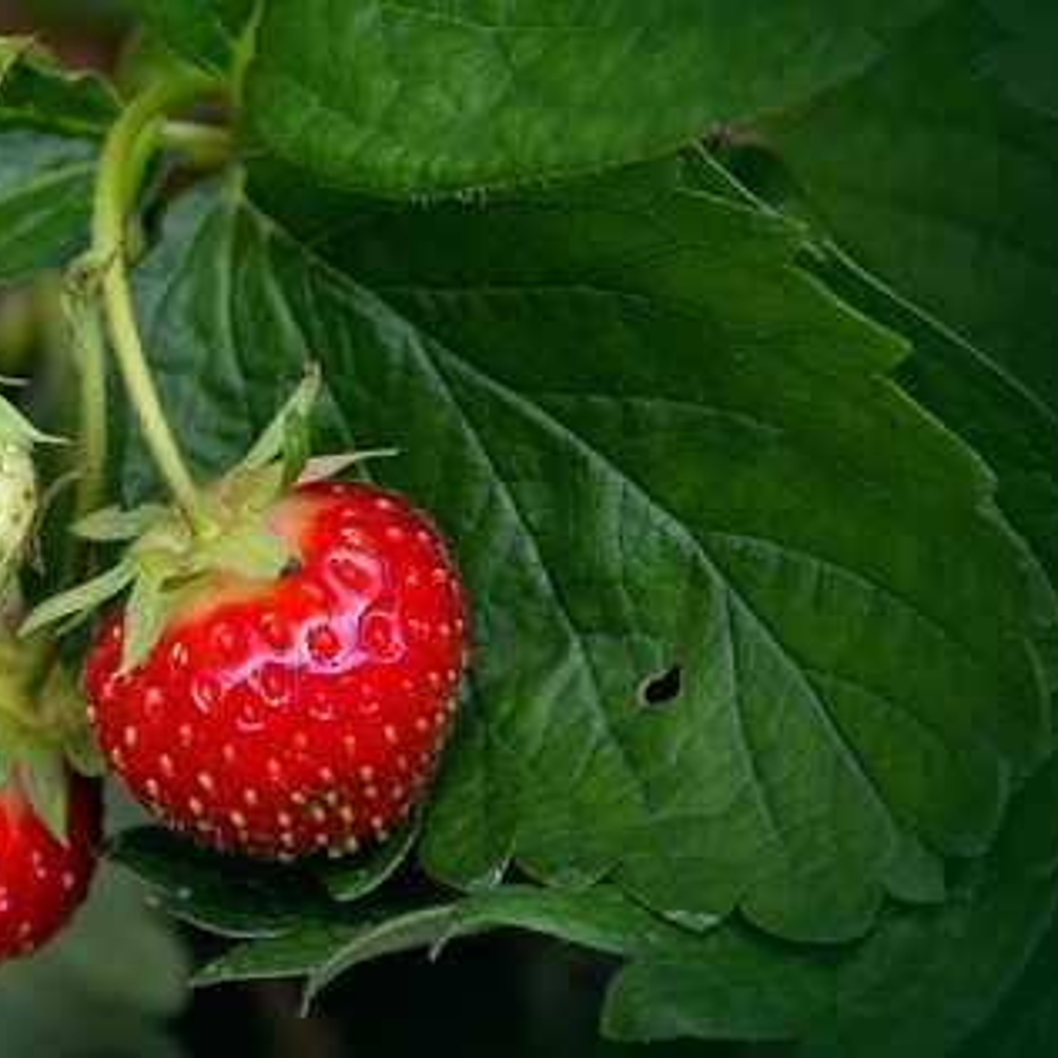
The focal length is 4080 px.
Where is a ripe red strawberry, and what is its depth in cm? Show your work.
Position in the image: (292, 684)
Endpoints: (148, 808), (443, 547)
Apparent size = √((443 - 148)² + (808 - 547)²) = 394 px
Physical size ≈ 3.0 cm
Distance from the camera = focal length · physical size / apparent size = 4080 · 3.0 / 394 = 31.1 cm
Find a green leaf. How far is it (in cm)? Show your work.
Position in the image: (641, 534)
Endpoints: (252, 172), (982, 848)
Apparent size = √((982 - 252)² + (848 - 172)²) = 995 px
Physical size ≈ 7.7 cm
Distance from the camera = focal length · physical size / apparent size = 4080 · 7.7 / 995 = 31.6 cm
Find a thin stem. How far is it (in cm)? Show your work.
Position in the image: (118, 282)
Endpoints: (132, 102), (192, 534)
Apparent size = √((192 - 132)² + (534 - 102)²) = 436 px
Physical size ≈ 3.5 cm
Distance from the camera = focal length · physical size / apparent size = 4080 · 3.5 / 436 = 32.8 cm
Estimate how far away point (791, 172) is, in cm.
35.3
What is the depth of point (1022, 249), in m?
0.340
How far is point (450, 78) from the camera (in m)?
0.314
